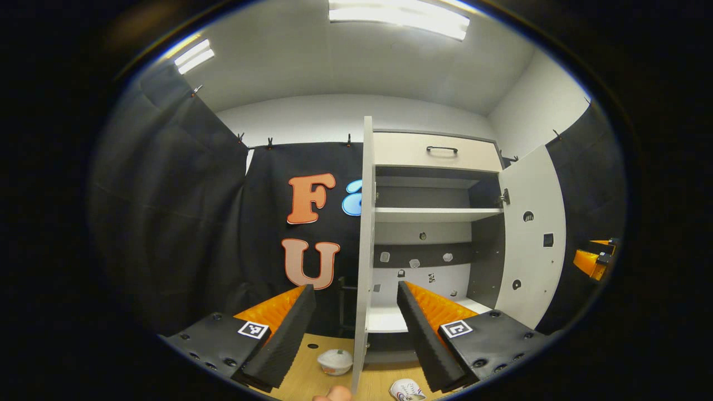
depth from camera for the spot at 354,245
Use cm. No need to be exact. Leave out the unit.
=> 77
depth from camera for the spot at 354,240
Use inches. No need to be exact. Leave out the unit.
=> 31
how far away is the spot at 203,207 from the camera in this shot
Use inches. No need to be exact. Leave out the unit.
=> 20
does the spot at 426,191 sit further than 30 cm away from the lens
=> Yes.
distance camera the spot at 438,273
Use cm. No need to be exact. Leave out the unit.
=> 70
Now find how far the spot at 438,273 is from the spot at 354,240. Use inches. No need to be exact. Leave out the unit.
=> 17
